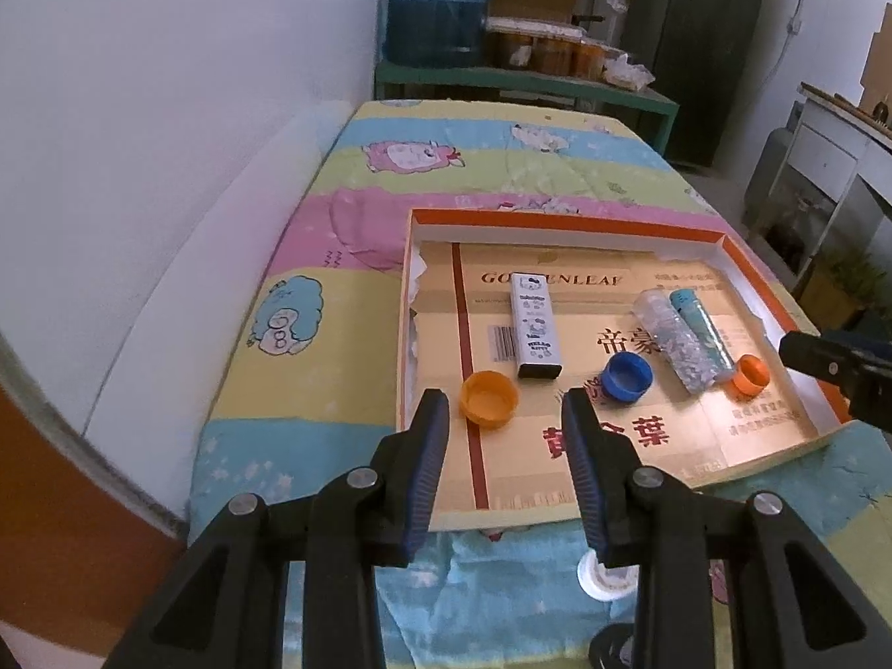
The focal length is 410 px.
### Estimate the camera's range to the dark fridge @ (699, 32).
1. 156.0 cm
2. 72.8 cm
1. 156.0 cm

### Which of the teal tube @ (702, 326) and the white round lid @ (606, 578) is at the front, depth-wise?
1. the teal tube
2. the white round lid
2. the white round lid

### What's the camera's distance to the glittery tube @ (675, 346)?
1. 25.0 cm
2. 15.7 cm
1. 25.0 cm

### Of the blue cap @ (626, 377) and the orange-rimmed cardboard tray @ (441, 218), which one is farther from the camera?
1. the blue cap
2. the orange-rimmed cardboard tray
2. the orange-rimmed cardboard tray

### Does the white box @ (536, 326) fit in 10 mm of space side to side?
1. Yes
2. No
2. No

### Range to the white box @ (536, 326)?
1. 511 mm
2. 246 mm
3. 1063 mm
2. 246 mm

